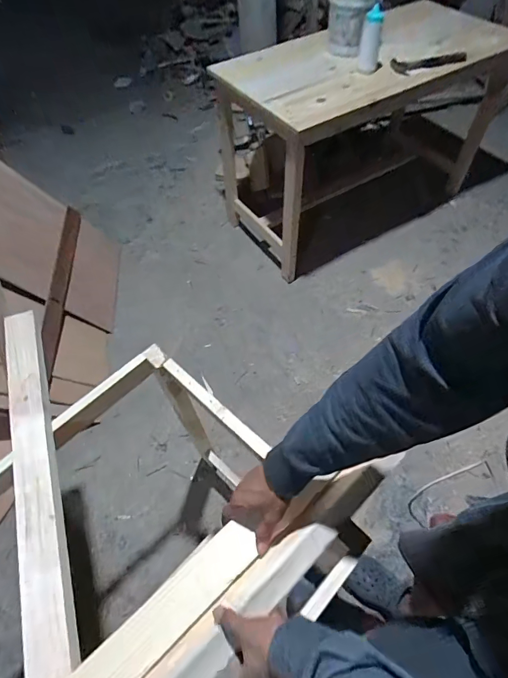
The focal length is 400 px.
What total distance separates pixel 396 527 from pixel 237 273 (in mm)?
1310

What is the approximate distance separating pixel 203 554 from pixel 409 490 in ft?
3.151

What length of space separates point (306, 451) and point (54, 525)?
43.9cm

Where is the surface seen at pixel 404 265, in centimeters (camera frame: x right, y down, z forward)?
(75.5, -36.8, 198.8)

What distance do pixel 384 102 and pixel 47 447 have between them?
1.526 m

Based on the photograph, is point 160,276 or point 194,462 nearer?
point 194,462

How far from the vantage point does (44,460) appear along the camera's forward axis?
0.685m

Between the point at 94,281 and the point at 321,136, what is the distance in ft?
3.630

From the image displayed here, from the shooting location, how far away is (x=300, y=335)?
175.5 centimetres

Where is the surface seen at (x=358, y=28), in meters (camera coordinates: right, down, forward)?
(0.388, -1.150, 1.462)

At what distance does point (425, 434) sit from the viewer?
17.30 inches

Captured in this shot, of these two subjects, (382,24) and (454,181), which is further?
(454,181)

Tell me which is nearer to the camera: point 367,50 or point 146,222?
point 367,50

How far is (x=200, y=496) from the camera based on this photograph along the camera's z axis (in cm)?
138.2

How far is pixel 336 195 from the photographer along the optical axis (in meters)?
1.993

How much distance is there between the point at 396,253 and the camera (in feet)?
6.529

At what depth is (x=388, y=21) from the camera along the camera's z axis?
58.78 inches

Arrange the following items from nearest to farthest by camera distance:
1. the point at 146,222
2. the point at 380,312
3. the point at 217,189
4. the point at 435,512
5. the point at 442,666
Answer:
1. the point at 442,666
2. the point at 435,512
3. the point at 380,312
4. the point at 146,222
5. the point at 217,189

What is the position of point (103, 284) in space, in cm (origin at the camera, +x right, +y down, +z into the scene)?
(-66.7, -24.4, 175.6)

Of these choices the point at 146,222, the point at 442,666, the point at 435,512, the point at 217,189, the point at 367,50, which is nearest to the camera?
the point at 442,666

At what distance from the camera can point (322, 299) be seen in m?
1.827

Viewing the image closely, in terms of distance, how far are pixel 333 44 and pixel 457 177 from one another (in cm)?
128.1

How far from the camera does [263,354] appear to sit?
1701 millimetres
